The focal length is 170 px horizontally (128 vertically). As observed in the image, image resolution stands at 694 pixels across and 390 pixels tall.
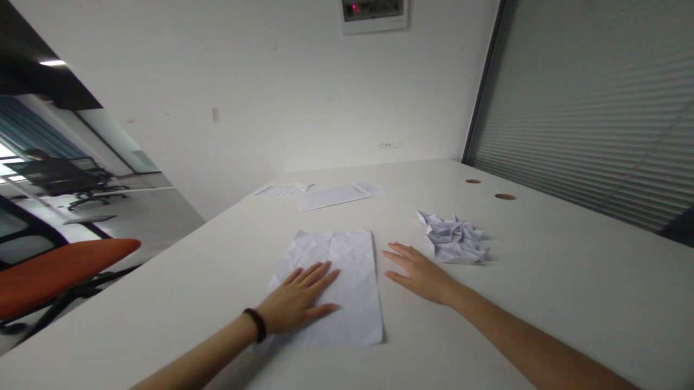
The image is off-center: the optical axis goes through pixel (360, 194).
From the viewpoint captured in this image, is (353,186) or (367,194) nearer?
(367,194)

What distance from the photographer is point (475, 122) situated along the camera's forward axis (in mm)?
1083

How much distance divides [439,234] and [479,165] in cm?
102.2

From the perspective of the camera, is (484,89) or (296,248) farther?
(484,89)

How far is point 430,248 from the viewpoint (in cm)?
38.5

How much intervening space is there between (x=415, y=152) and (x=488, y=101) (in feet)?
1.741

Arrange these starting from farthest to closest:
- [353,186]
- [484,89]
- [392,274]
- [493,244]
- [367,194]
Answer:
1. [484,89]
2. [353,186]
3. [367,194]
4. [493,244]
5. [392,274]

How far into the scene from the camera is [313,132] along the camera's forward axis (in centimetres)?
109.6

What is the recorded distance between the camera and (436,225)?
1.452ft

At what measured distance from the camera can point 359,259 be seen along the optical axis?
37.4cm

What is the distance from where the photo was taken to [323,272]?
34.4 cm

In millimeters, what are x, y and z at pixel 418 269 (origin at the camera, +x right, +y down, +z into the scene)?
(97, 168, 286)

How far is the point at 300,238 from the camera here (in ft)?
1.503

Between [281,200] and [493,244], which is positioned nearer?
[493,244]

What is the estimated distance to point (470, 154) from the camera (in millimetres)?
1190

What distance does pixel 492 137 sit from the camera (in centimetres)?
103.1

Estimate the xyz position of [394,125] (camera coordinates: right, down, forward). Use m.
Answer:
(0.223, -0.601, 1.111)

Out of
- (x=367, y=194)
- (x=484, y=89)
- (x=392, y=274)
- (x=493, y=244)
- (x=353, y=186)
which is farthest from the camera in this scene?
(x=484, y=89)

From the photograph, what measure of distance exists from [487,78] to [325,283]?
1.469 meters

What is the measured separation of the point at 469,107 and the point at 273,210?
134.3 cm

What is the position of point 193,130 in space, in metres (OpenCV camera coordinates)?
(-1.078, -0.556, 1.092)

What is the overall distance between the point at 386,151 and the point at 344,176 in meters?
0.390

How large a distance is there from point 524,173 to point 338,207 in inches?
38.48
